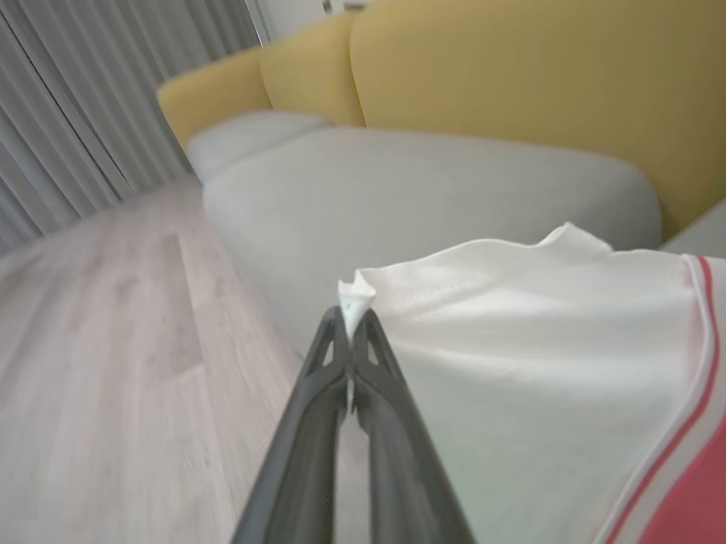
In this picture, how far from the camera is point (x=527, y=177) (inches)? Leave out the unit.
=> 24.1
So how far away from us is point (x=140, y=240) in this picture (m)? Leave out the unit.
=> 1.988
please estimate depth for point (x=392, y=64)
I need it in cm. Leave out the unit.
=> 110.8
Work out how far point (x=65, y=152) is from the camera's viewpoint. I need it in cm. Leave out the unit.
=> 263.8
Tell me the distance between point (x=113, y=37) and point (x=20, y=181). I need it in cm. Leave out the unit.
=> 125.5
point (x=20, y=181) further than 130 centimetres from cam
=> Yes.
